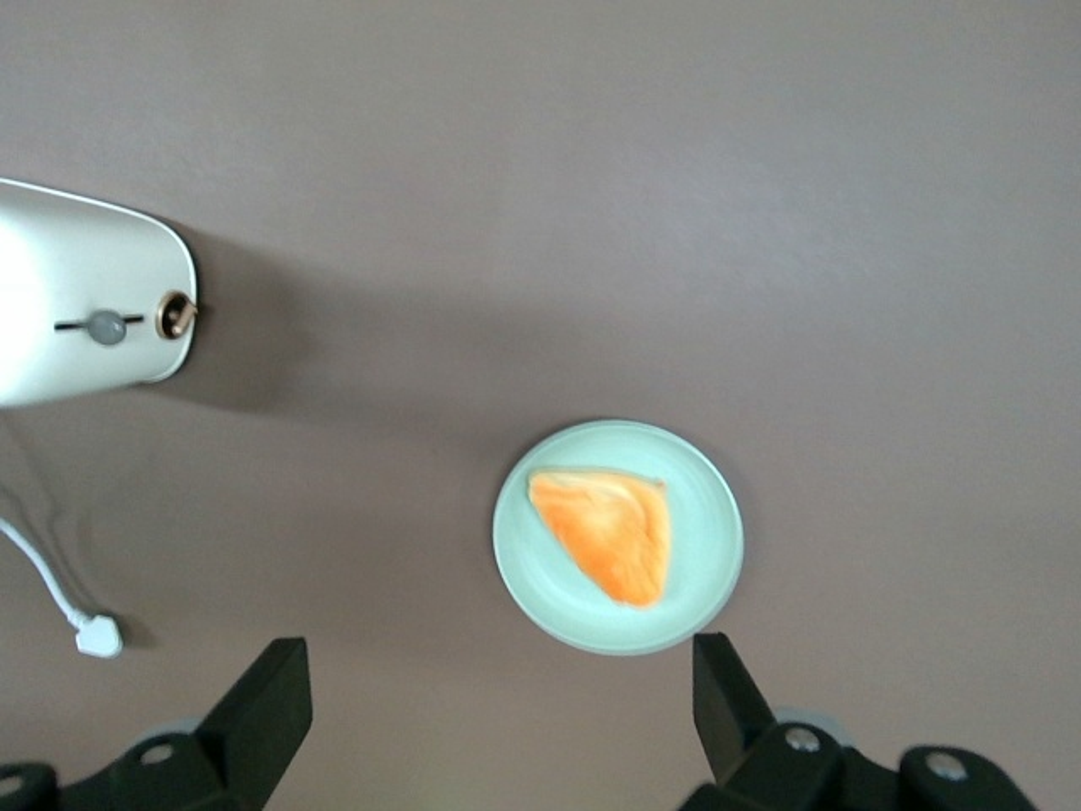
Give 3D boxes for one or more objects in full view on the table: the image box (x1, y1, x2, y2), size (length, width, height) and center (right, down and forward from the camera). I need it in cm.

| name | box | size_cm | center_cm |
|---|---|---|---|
| light green plate | [493, 421, 743, 656] | [19.9, 19.9, 1.6] | [6.4, 11.2, 54.3] |

